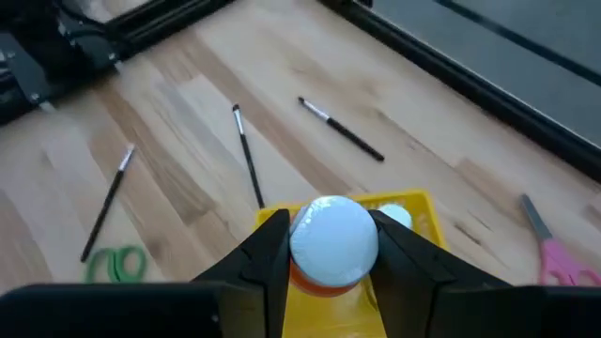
Q: From the camera, how far is the point at (x=364, y=273)? In centimetres, please.
A: 8.6 cm
Q: What's the straight distance from the point at (x=237, y=273) over to the point at (x=322, y=198)? In centimetres, please.
A: 3.9 cm
Q: Can you tell me whether the point at (x=375, y=207) or the point at (x=237, y=273) is closer to the camera?
A: the point at (x=237, y=273)
Q: Compare the depth of the point at (x=322, y=198) and the point at (x=42, y=206). Which is farther?
A: the point at (x=42, y=206)
Q: Okay, the point at (x=505, y=135) versus the point at (x=145, y=26): which one's closer to the camera?
A: the point at (x=505, y=135)
Q: I need the actual distance from the point at (x=364, y=273) to the point at (x=145, y=26), not the on-screen one. In centimetres, please.
A: 52.0 cm
